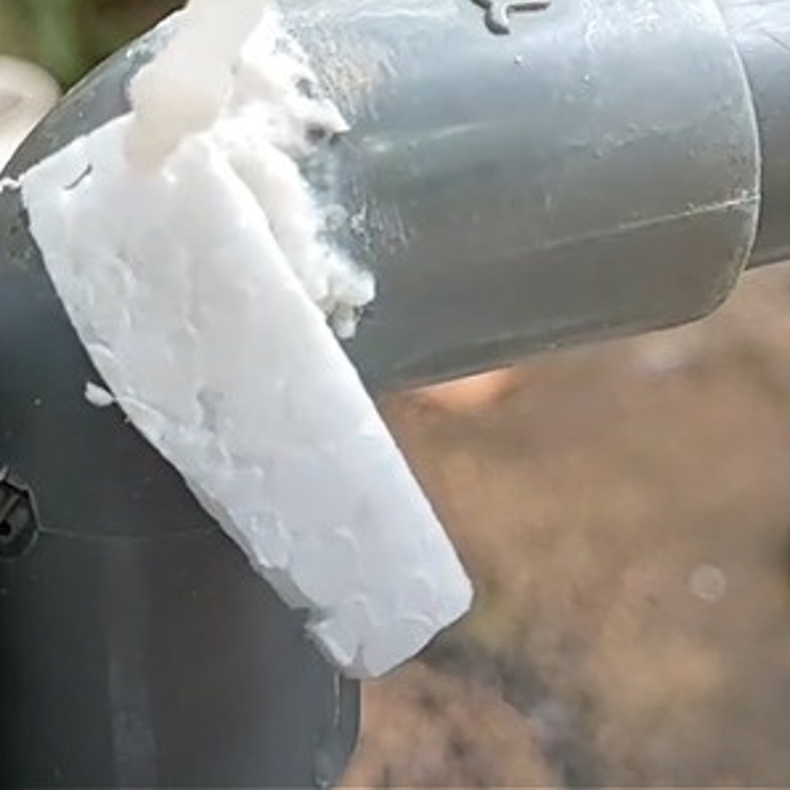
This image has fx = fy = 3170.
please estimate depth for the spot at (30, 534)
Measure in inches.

10.2 inches

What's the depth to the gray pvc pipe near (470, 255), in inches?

9.9 inches

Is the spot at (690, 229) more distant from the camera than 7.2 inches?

yep

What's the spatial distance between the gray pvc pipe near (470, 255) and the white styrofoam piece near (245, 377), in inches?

0.9 inches

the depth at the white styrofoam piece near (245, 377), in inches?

9.4 inches

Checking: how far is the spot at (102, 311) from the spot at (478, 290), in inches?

1.2 inches

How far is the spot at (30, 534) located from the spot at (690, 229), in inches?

2.3 inches

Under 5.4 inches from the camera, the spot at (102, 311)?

nope

